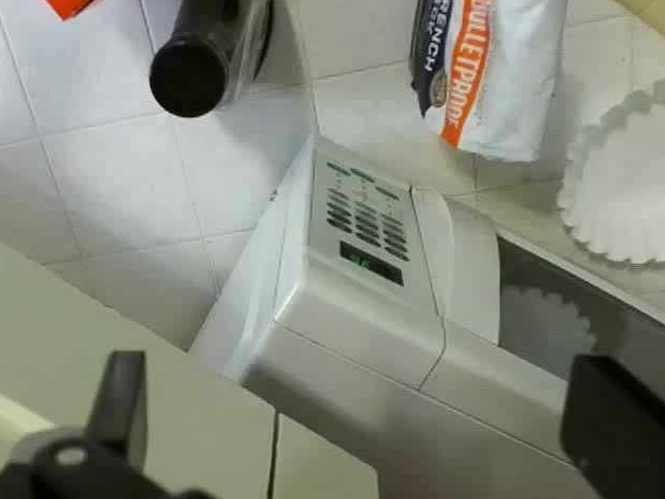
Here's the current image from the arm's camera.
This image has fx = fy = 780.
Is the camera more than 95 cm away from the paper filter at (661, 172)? no
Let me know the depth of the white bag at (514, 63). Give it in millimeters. 442 mm or so.
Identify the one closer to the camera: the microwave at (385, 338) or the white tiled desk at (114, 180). The microwave, it seems.
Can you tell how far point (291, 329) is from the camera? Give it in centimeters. Depth: 37.1 cm.
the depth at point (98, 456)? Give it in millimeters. It's roughly 110 mm from the lens.
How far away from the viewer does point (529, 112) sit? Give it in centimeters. That's 44.7 cm.
